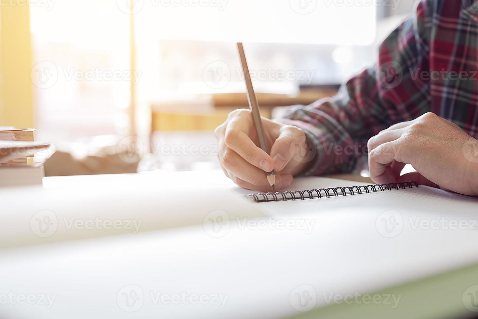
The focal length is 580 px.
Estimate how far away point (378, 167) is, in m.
0.650
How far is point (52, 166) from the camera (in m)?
1.011
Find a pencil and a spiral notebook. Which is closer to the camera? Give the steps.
Pencil: pixel (255, 112), depth ≈ 70.3 cm
Spiral notebook: pixel (329, 191), depth ≈ 59.5 cm
Depths: 59.5 < 70.3
Closer: spiral notebook
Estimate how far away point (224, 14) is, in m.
0.813
